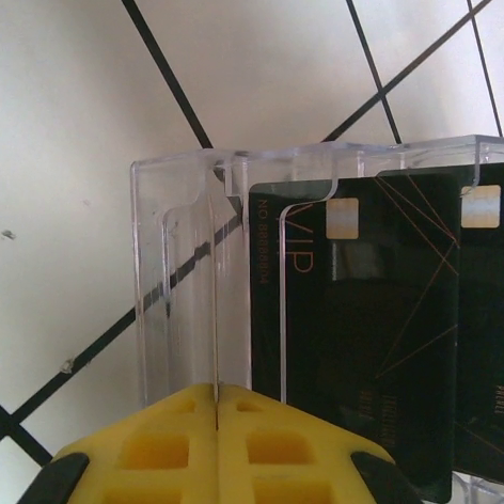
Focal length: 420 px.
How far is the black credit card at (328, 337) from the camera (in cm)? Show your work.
True size ~ 4.9 cm
Edges: (251, 337), (455, 337)
Size in pixels = 455 - 251 = 204 px
Distance = focal length * true size / size in pixels = 420 * 4.9 / 204 = 10.1 cm
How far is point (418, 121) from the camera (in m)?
0.214
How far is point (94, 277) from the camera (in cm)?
12.5
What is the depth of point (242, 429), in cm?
7.0
